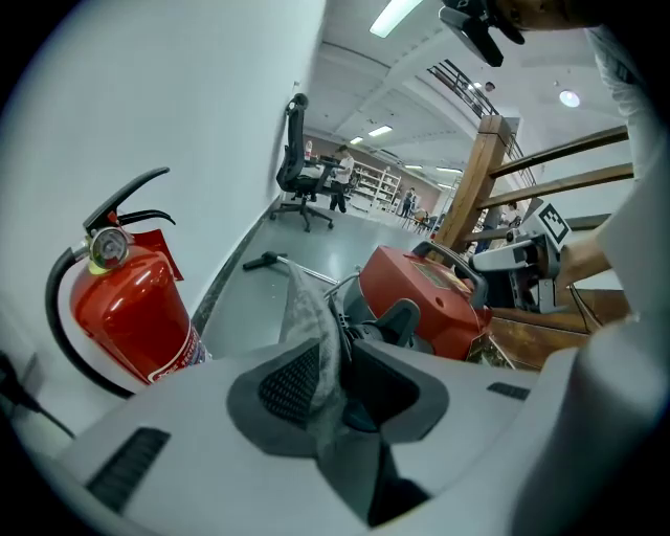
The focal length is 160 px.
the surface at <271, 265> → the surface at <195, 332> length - 647 mm.
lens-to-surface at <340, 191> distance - 1410 mm.
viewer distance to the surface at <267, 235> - 1129 mm.
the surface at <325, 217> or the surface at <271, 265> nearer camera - The surface at <271, 265>.
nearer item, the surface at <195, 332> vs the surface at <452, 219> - The surface at <195, 332>.
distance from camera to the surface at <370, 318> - 192 mm.
